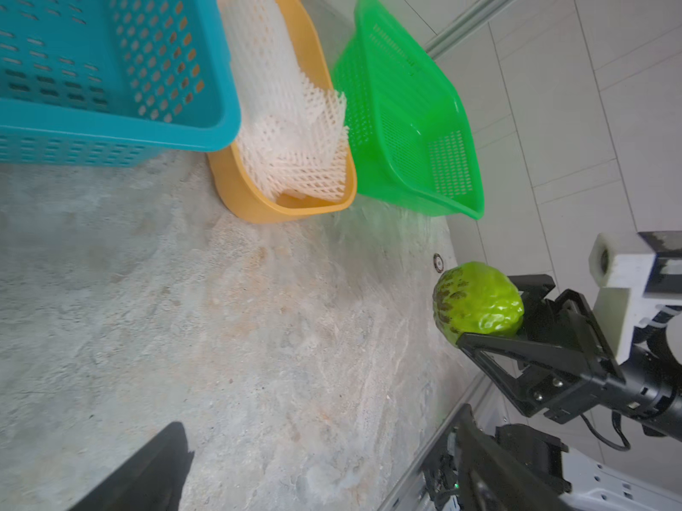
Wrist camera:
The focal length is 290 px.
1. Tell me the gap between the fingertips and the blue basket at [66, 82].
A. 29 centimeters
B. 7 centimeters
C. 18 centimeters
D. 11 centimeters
A. 29 centimeters
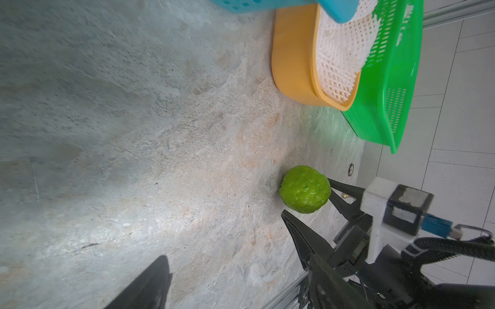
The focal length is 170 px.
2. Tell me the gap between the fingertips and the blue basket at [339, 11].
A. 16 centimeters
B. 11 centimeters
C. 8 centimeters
A. 16 centimeters
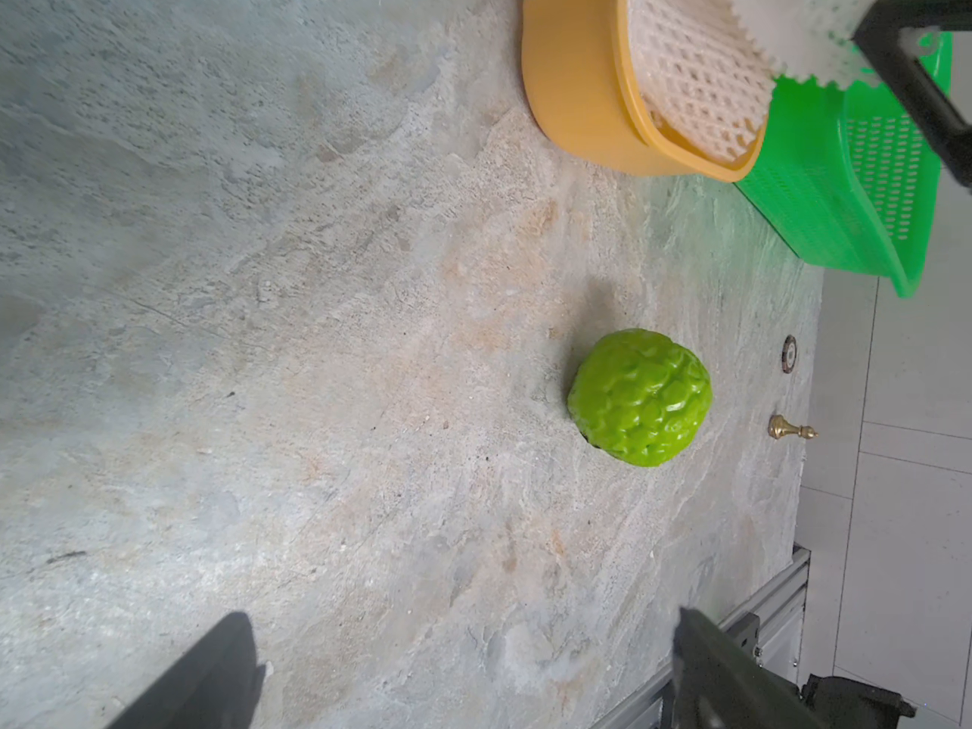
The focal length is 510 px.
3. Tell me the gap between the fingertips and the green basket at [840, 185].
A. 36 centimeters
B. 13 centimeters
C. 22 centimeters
A. 36 centimeters
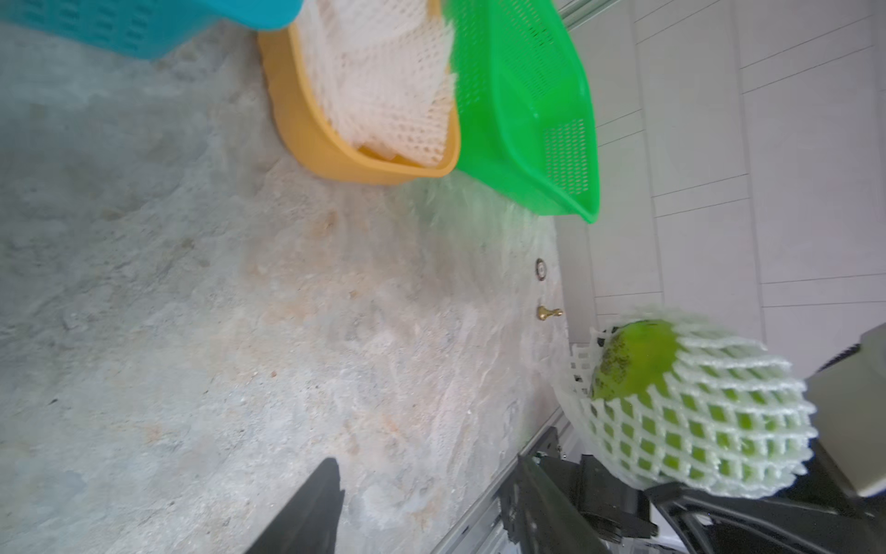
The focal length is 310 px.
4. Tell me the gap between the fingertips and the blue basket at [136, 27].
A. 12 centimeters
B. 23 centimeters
B. 23 centimeters
